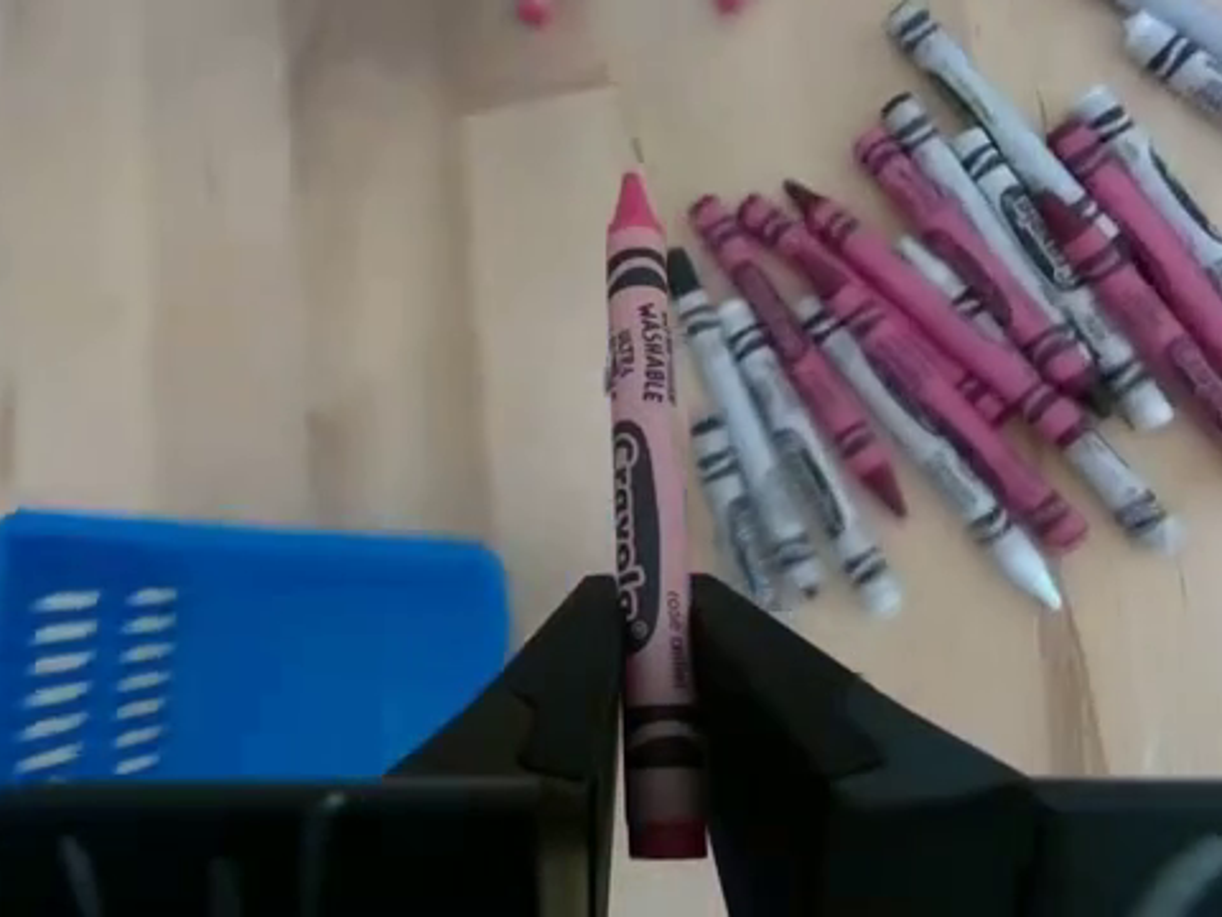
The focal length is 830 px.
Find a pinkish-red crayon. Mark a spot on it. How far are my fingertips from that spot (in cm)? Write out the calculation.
Where the fingertips would meet: pixel (662, 604), depth ≈ 10.9 cm
Pinkish-red crayon: pixel (836, 408), depth ≈ 19.6 cm
Forward = object depth - fingertip depth = 19.6 - 10.9 = 8.7 cm
Right of the fingertips ≈ 5.0 cm
Down from the fingertips ≈ -3.1 cm
Distance = √(forward² + right² + down²) = √(8.7² + 5.0² + (-3.1)²) = 10.5 cm
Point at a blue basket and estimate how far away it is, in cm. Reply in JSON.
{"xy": [197, 650], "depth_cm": 21.8}
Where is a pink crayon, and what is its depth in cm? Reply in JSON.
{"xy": [1172, 266], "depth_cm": 18.7}
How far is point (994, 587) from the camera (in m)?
0.191
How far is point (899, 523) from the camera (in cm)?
19.6
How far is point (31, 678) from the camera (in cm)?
17.9
